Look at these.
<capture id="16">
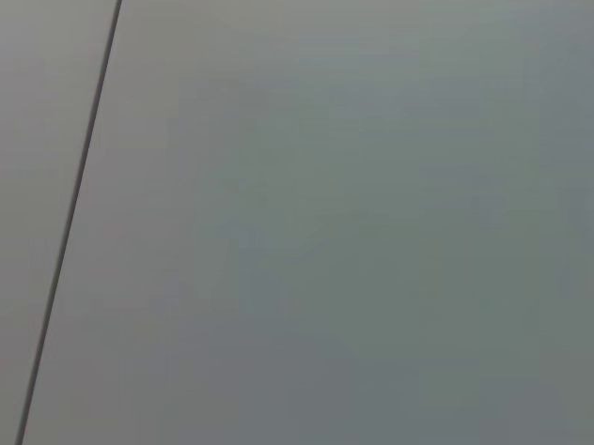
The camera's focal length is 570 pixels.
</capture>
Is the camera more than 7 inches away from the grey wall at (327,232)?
yes
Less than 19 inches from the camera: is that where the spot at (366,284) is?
yes
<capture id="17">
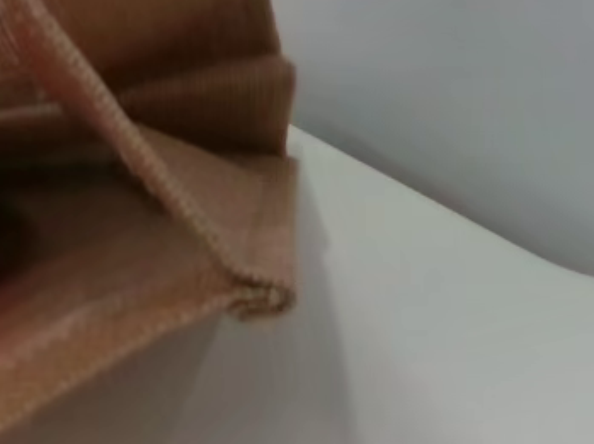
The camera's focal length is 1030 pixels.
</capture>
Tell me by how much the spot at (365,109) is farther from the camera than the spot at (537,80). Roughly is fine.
4 inches
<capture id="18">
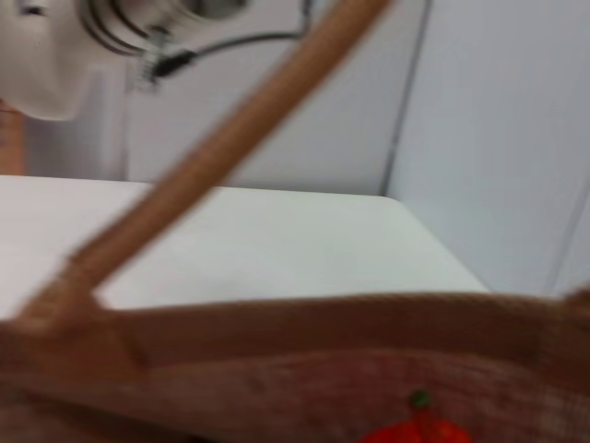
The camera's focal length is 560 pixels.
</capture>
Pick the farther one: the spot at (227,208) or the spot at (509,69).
the spot at (227,208)
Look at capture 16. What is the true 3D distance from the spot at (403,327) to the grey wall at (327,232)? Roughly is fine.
3 inches
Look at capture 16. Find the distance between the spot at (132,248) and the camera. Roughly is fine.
15 inches
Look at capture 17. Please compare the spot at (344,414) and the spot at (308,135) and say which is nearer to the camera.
the spot at (344,414)
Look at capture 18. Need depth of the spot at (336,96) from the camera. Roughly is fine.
31 inches
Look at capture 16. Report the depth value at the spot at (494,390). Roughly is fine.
13 inches
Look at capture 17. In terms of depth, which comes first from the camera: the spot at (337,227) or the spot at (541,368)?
the spot at (541,368)
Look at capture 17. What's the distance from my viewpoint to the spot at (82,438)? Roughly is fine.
12 inches
